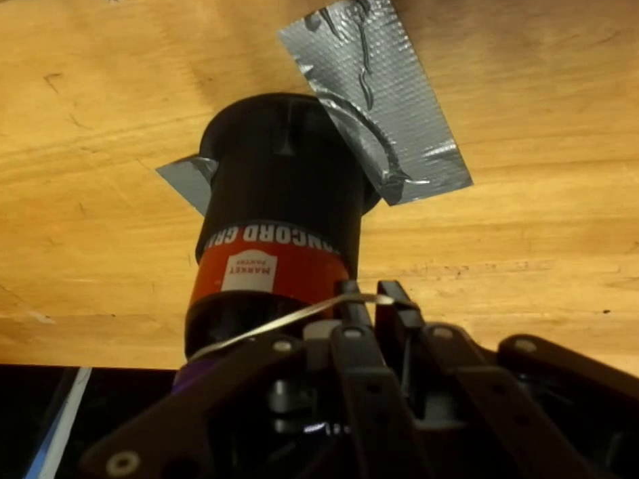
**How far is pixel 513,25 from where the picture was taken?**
about 8.0 inches

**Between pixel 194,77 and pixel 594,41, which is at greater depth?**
pixel 194,77

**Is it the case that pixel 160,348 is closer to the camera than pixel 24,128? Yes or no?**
no

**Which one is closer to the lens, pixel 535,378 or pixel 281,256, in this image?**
pixel 535,378

